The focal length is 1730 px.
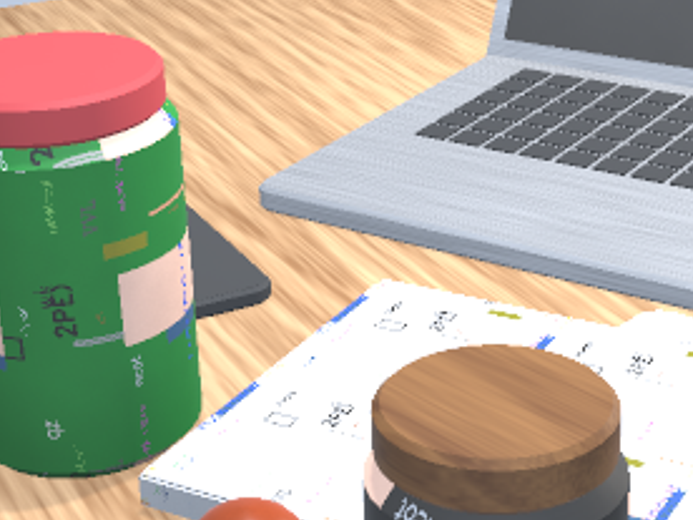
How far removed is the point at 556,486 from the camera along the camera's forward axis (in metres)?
0.390

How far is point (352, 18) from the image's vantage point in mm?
1062

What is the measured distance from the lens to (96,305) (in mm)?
556

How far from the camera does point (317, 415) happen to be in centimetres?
59.2

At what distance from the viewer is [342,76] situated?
0.963 meters

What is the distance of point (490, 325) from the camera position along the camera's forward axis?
649mm

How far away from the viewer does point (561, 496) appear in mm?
392

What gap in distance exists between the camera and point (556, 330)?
0.644 meters
